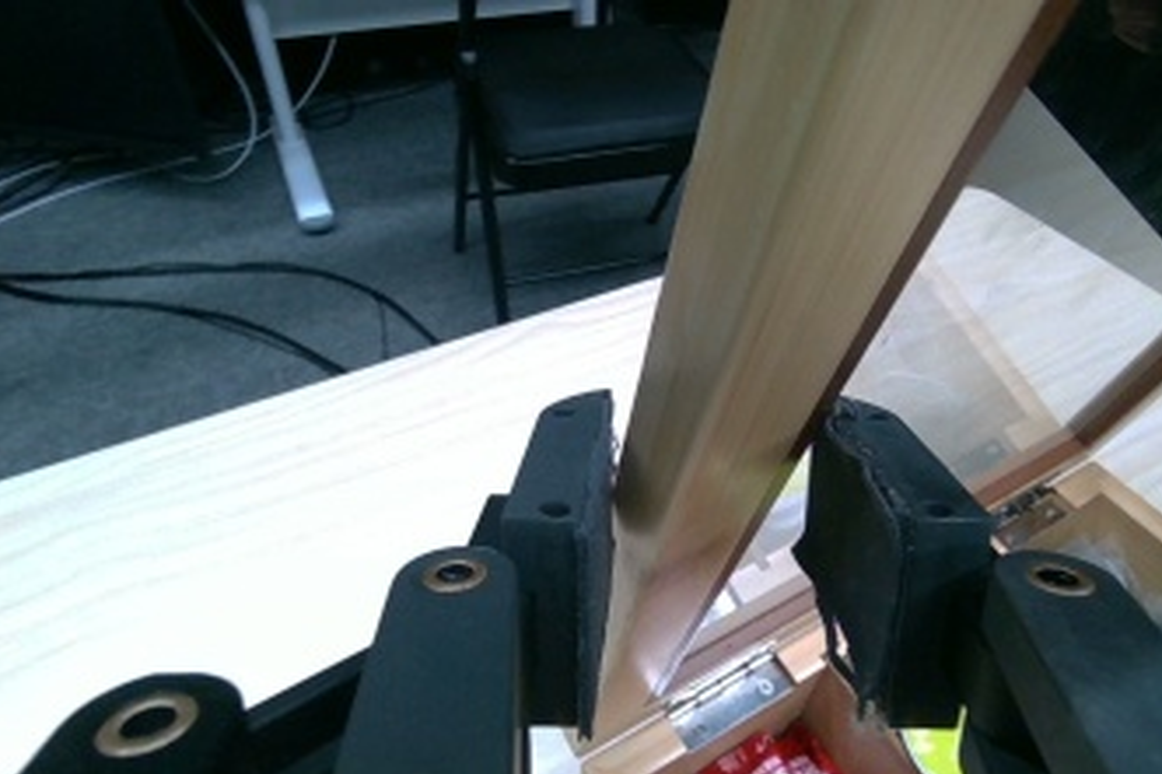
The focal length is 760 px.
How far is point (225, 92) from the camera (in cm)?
173.9
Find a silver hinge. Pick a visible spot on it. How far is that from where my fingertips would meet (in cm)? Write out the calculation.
Where the fingertips would meet: at (715, 470), depth ≈ 11.4 cm
Silver hinge: at (729, 695), depth ≈ 22.1 cm
Forward = object depth − fingertip depth = 22.1 − 11.4 = 10.7 cm
Right of the fingertips ≈ 1.3 cm
Down from the fingertips ≈ 7.2 cm
Straight-line distance = √(forward² + right² + down²) = √(10.7² + 1.3² + 7.2²) = 13.0 cm
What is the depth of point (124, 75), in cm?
139.8
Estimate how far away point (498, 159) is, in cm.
106.0
